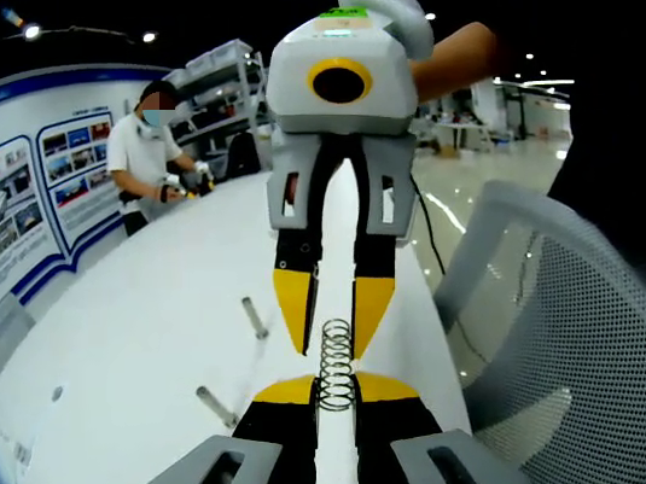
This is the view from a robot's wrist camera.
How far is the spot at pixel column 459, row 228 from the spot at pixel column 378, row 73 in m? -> 2.24 m.
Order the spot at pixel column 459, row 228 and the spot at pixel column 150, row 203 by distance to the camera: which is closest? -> The spot at pixel column 150, row 203.
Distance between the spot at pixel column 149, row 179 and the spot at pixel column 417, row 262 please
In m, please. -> 1.40 m.
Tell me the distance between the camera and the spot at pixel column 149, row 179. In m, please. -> 1.15 m.
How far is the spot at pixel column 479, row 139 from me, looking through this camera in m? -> 4.37 m.
